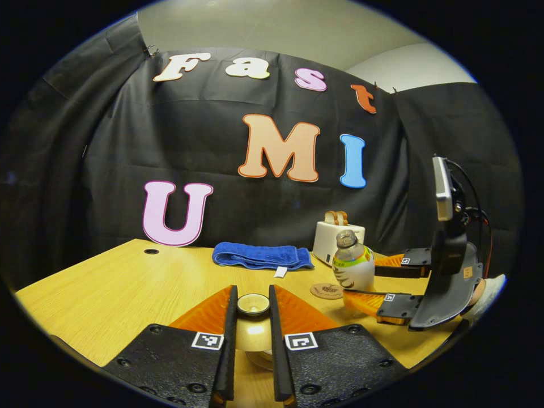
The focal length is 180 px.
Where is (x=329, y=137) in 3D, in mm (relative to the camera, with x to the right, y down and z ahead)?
(329, -421, 922)

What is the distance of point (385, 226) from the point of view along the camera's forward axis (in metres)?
1.055

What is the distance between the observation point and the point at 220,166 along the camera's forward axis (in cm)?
80.2

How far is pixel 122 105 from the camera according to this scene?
62.5 cm

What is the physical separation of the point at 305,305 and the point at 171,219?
2.700 ft

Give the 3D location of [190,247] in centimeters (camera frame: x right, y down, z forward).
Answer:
(-36.2, 22.2, 73.4)

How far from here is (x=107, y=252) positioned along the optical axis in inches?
16.09

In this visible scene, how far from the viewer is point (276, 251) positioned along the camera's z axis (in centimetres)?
70.3

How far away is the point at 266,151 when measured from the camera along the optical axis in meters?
0.816

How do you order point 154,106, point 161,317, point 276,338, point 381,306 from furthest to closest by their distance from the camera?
point 154,106 > point 161,317 > point 381,306 > point 276,338

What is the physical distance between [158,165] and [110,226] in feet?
1.441

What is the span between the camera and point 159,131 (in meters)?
0.751

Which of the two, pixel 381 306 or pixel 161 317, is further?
pixel 161 317

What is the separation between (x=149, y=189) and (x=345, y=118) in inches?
47.58

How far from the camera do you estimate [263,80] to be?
82.3cm

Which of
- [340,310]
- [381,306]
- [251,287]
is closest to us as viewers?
[381,306]

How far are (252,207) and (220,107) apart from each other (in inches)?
23.53

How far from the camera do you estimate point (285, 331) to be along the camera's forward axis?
83 mm

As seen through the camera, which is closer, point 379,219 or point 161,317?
point 161,317

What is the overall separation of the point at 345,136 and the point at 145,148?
1109 millimetres

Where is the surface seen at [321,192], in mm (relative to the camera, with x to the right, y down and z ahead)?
(261, -66, 927)

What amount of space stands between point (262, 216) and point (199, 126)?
59.5cm
